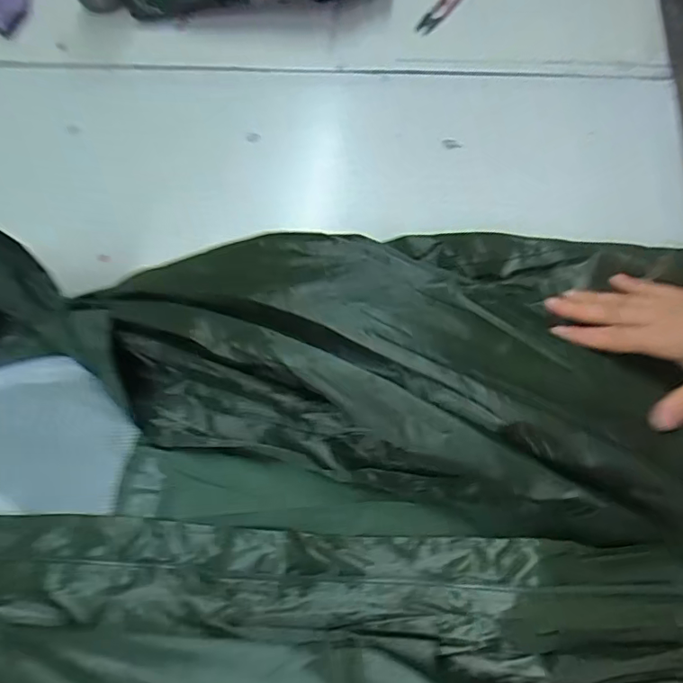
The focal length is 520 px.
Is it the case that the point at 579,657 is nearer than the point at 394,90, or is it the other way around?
the point at 579,657

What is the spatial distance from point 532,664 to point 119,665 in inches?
11.21

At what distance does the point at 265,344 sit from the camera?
39.4 centimetres

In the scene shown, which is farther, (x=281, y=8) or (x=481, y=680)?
(x=281, y=8)

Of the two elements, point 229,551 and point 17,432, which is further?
point 17,432

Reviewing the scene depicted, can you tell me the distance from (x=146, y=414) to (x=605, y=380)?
37.8 centimetres

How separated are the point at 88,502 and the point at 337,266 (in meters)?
0.280

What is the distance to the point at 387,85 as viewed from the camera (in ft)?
2.024

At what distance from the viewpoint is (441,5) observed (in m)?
0.655

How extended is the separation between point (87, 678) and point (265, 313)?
286 mm

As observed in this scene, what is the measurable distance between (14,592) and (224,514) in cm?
16.7

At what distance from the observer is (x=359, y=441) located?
0.426m

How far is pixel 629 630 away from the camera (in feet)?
1.159

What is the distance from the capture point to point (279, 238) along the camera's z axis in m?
0.474

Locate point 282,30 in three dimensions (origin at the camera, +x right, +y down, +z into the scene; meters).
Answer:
(-0.073, -0.388, 0.669)

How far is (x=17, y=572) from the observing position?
0.414m

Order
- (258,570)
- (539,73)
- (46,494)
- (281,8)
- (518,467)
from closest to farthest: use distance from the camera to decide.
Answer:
(518,467) → (258,570) → (46,494) → (539,73) → (281,8)

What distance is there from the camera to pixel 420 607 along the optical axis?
1.230ft

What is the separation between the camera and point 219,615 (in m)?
0.397

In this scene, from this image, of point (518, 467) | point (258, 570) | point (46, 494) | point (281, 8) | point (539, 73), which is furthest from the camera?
point (281, 8)

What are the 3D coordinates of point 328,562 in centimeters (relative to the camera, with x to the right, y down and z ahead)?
(-1.0, 17.1, 39.8)

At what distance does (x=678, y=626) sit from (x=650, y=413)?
15.1 centimetres

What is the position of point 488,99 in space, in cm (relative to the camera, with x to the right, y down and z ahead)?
(16.7, -27.4, 59.6)
